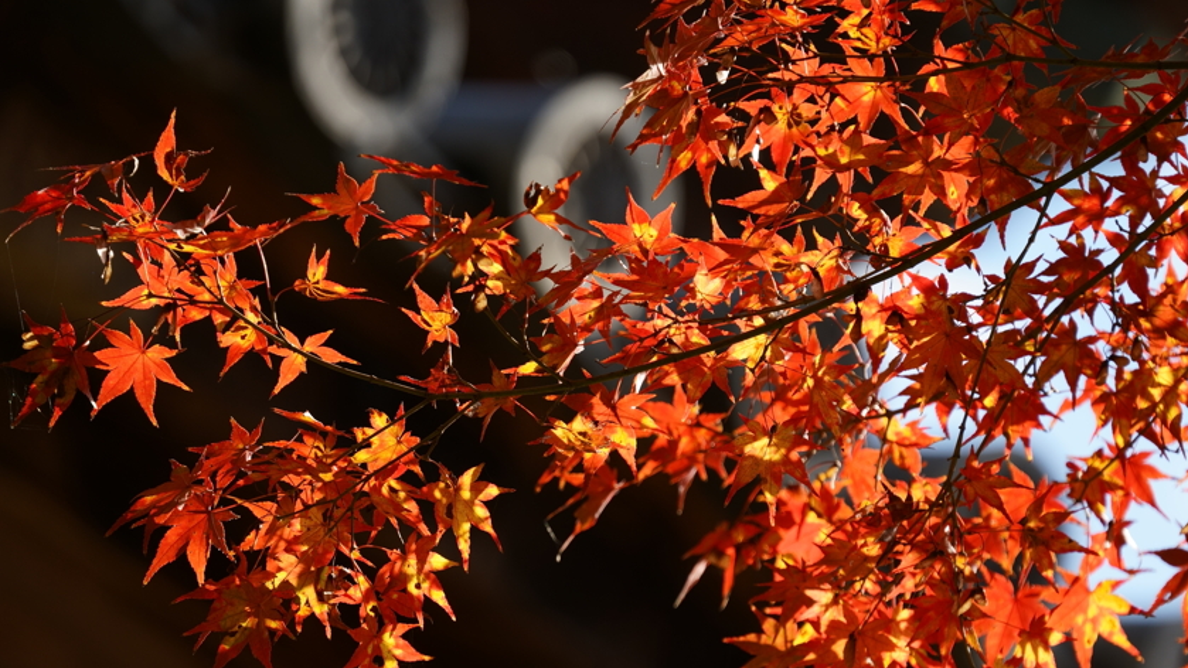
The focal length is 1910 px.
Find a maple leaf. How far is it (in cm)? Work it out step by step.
Location: (181, 521)
Endpoints: (155, 487), (206, 579)
Size in the image = √((206 - 155)² + (579 - 487)²) = 105 px
True size ≈ 4.8 cm
Depth = focal length · true size / size in the image = 1910 · 4.8 / 105 = 87.3 cm
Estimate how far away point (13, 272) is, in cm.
114.8
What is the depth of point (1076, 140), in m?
0.903
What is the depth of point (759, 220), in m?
0.897
